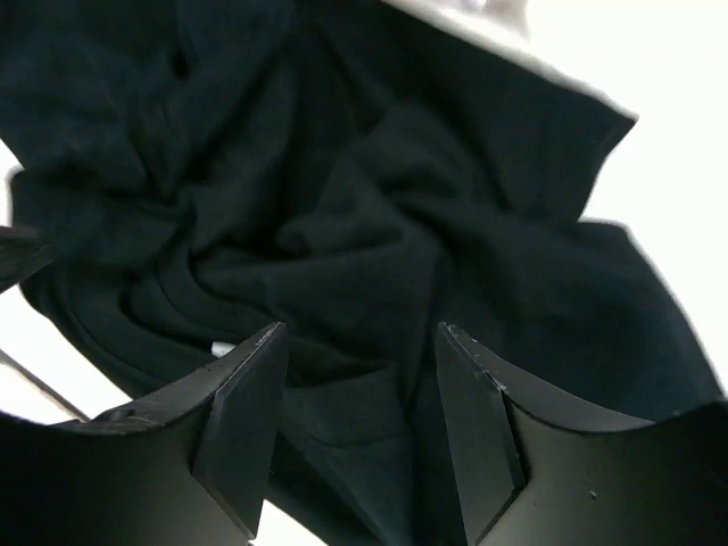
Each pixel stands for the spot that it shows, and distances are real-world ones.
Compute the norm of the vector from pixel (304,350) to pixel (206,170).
10.6 cm
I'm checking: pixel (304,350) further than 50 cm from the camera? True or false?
false
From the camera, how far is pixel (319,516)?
21.0 cm
